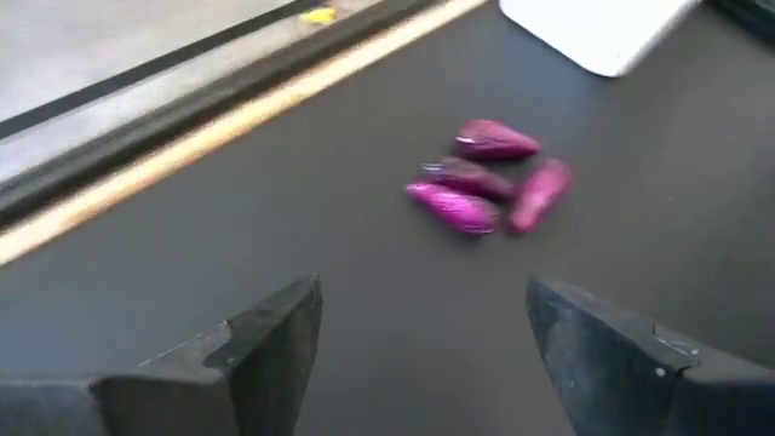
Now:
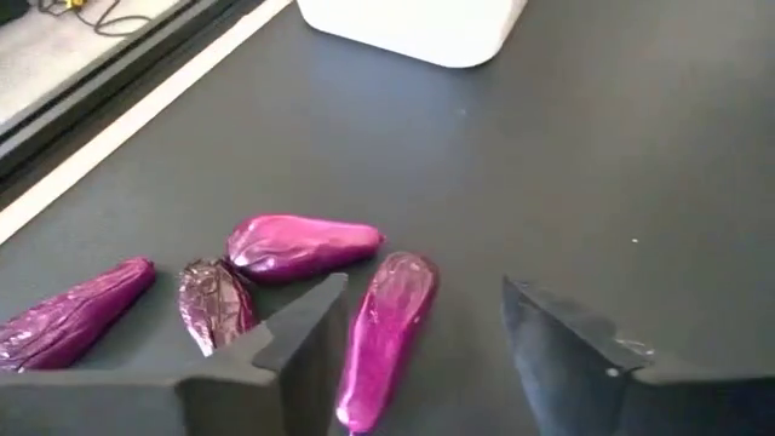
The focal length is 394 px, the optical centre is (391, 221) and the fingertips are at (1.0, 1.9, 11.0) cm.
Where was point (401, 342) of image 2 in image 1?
[546, 201]
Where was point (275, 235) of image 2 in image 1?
[492, 131]
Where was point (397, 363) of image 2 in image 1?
[540, 212]
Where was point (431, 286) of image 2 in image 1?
[568, 180]
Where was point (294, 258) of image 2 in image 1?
[502, 145]
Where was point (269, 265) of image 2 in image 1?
[488, 146]
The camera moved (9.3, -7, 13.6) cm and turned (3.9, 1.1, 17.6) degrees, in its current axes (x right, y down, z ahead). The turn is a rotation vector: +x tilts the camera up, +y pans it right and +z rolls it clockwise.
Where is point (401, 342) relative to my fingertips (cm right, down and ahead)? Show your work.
In image 1: (546, 201)
Lens distortion: small
Corrected for the turn = (546, 201) rotated by (-3.9, -1.1, -17.6) degrees = (528, 183)
Disparity in y = 183 - 342 = -159 px
Pixels from centre = 183 - 221 = -38 px
Depth = (focal length * move down - pixels from centre * move ahead) / disparity = (394 * (-7) - (-38) * 13.6) / (-159) = (-2758 - (-516.8)) / (-159) = -2241.2 / (-159) = 14.1 cm
Right of the camera = (x - centre x) * depth / focal length = (401 - 391) * 14.1 / 394 = 0.4 cm
Down from the camera = (y - centre y) * depth / focal length = (342 - 221) * 14.1 / 394 = 4.3 cm
Offset = (right, down, depth) - fingertips = (0.4, 4.3, 14.1) - (1.0, 1.9, 11.0) = (-0.6, 2.4, 3.1) cm
Between the fingers? no
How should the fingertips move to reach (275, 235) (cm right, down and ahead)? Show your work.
In image 1: (492, 131)
Lens distortion: small
Corrected for the turn = (492, 131) rotated by (-3.9, -1.1, -17.6) degrees = (455, 134)
Disparity in x = 455 - 275 = 180 px
Pixels from centre = 455 - 391 = 64 px
Depth = (focal length * move right - pixels from centre * move ahead) / disparity = (394 * 9.3 - 64 * 13.6) / 180 = (3664.2 - 870.4) / 180 = 2793.8 / 180 = 15.5 cm
Right of the camera = (x - centre x) * depth / focal length = (275 - 391) * 15.5 / 394 = -4.6 cm
Down from the camera = (y - centre y) * depth / focal length = (235 - 221) * 15.5 / 394 = 0.6 cm
Offset = (right, down, depth) - fingertips = (-4.6, 0.6, 15.5) - (1.0, 1.9, 11.0) = (-5.6, -1.3, 4.5) cm
Between the fingers? no
